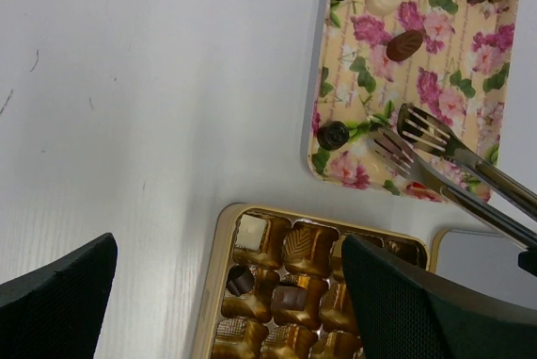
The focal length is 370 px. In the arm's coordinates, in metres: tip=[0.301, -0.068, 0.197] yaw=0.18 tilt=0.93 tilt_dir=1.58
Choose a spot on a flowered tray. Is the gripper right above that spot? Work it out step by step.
Flowered tray: pixel (456, 75)
Spot straight below the gripper: (185, 227)
Offset right in the picture ≈ 0.280 m
Offset up in the picture ≈ 0.155 m
Picture right, in the arm's axes = (cos(yaw), sin(yaw)) = (cos(0.18), sin(0.18)) = (0.984, 0.179)
Picture up, in the arm's axes = (-sin(yaw), cos(yaw)) = (-0.179, 0.984)
Move = offset right * picture right + offset up * picture up = 0.280 * (0.984, 0.179) + 0.155 * (-0.179, 0.984) = (0.248, 0.203) m
New position = tip + move = (0.301, -0.068) + (0.248, 0.203) = (0.549, 0.135) m
Distance to move = sqrt(0.248^2 + 0.203^2) = 0.320 m
Lined up (within 0.02 m)? 0.320 >= 0.02, so no
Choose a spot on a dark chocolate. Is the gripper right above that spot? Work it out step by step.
Dark chocolate: pixel (241, 279)
Spot straight below the gripper: (185, 227)
Offset right in the picture ≈ 0.043 m
Offset up in the picture ≈ -0.041 m
Picture right, in the arm's axes = (cos(yaw), sin(yaw)) = (cos(0.18), sin(0.18)) = (0.984, 0.179)
Picture up, in the arm's axes = (-sin(yaw), cos(yaw)) = (-0.179, 0.984)
Move = offset right * picture right + offset up * picture up = 0.043 * (0.984, 0.179) + (-0.041) * (-0.179, 0.984) = (0.050, -0.033) m
New position = tip + move = (0.301, -0.068) + (0.050, -0.033) = (0.351, -0.101) m
Distance to move = sqrt(0.050^2 + (-0.033)^2) = 0.060 m
Lined up (within 0.02 m)? 0.060 >= 0.02, so no
